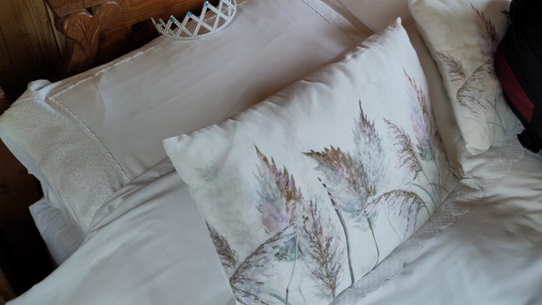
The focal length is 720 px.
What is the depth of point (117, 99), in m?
1.327
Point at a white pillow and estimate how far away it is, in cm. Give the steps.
Pixel: (167, 94)
Endpoints: (29, 167), (332, 10)
Apparent size = √((332 - 29)² + (167 - 10)²) = 341 px
True size ≈ 63.7 cm
Distance from the camera = focal length × true size / apparent size = 720 × 63.7 / 341 = 134.5 cm
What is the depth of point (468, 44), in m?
1.532
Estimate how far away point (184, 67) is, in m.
1.376
